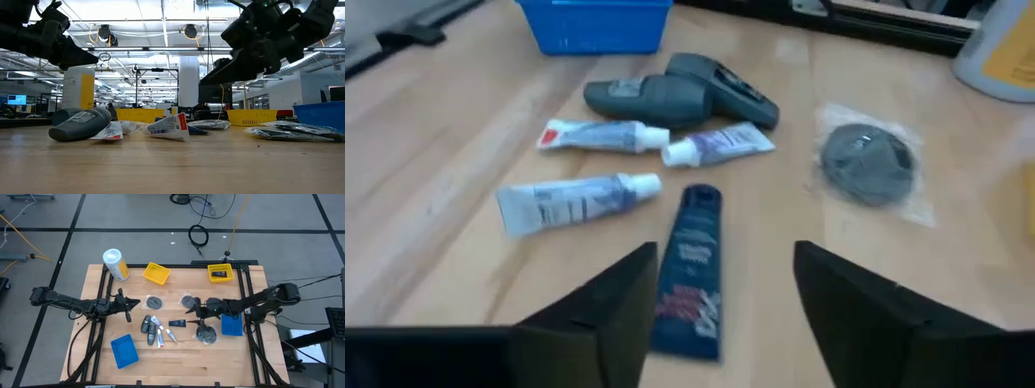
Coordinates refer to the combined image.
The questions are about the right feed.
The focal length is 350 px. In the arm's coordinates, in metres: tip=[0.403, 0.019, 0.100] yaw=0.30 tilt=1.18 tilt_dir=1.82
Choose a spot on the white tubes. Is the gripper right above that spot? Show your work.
White tubes: pixel (578, 200)
Going straight down, the gripper lands at: (690, 376)
Offset right in the picture ≈ -0.073 m
Offset up in the picture ≈ 0.090 m
Picture right, in the arm's axes = (cos(yaw), sin(yaw)) = (cos(0.30), sin(0.30)) = (0.955, 0.296)
Picture up, in the arm's axes = (-sin(yaw), cos(yaw)) = (-0.296, 0.955)
Move = offset right * picture right + offset up * picture up = -0.073 * (0.955, 0.296) + 0.090 * (-0.296, 0.955) = (-0.096, 0.064) m
New position = tip + move = (0.403, 0.019) + (-0.096, 0.064) = (0.307, 0.083) m
Distance to move = sqrt((-0.096)^2 + 0.064^2) = 0.115 m
Lined up (within 0.02 m)? 0.115 >= 0.02, so no
